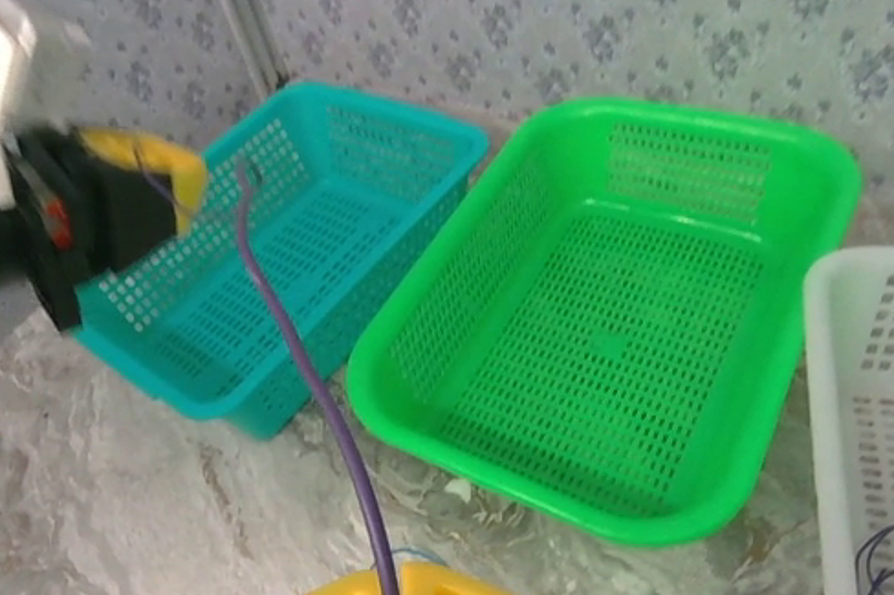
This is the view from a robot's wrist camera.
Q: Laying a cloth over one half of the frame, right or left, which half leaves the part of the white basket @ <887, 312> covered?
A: right
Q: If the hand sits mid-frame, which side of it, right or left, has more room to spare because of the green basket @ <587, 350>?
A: left
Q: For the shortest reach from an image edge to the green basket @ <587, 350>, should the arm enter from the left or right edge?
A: right
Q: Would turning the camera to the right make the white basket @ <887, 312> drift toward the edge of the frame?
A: no
